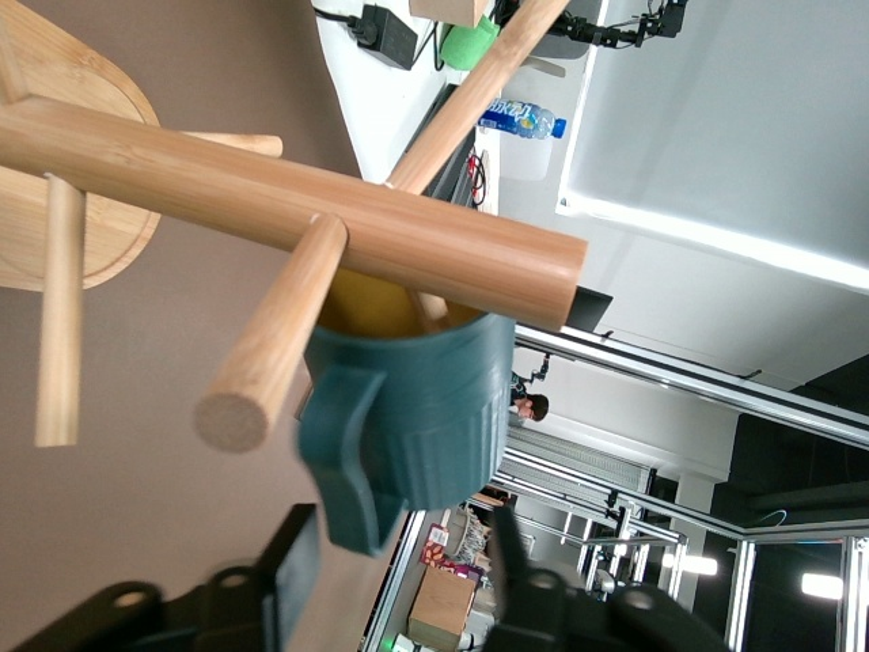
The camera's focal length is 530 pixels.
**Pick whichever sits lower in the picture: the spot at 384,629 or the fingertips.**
the spot at 384,629

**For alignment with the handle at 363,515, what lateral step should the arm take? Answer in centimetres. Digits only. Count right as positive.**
-1.3

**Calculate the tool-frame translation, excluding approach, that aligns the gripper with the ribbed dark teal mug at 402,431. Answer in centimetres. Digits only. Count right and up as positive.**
[-0.1, 3.0]

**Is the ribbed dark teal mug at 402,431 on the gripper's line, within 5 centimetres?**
yes

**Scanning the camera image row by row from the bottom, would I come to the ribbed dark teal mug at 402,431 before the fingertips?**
no

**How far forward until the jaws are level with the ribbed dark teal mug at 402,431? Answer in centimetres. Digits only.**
0.6

